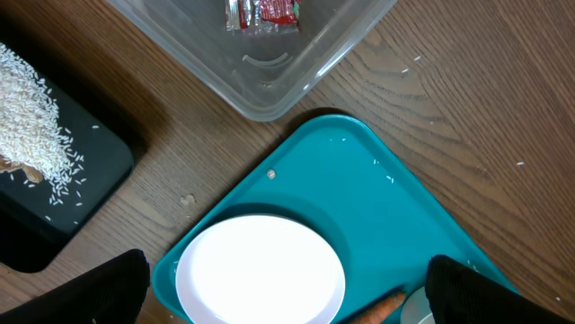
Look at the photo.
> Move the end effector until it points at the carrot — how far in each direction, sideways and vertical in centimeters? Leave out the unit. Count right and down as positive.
11.8, 22.8
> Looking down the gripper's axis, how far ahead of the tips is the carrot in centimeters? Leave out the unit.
16.3
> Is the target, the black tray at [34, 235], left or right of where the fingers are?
left
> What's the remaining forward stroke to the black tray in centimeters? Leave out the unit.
17.7
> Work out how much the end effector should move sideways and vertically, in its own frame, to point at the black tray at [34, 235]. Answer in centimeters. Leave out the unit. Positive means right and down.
-27.7, 13.8
